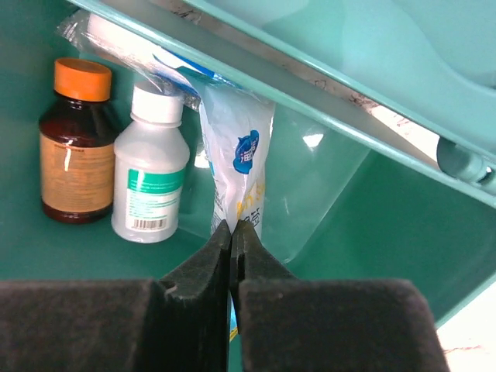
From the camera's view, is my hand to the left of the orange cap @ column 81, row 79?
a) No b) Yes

a) No

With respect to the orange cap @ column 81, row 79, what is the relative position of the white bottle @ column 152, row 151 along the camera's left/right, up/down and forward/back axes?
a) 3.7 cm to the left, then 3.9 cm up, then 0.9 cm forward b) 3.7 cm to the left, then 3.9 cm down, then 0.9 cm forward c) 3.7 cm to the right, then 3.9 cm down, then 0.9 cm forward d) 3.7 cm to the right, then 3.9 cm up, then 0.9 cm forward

c) 3.7 cm to the right, then 3.9 cm down, then 0.9 cm forward

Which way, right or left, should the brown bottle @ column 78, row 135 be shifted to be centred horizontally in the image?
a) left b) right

b) right

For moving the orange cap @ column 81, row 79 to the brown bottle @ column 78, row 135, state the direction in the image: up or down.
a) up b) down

b) down

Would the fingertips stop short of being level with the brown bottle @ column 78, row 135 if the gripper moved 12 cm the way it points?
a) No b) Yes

a) No

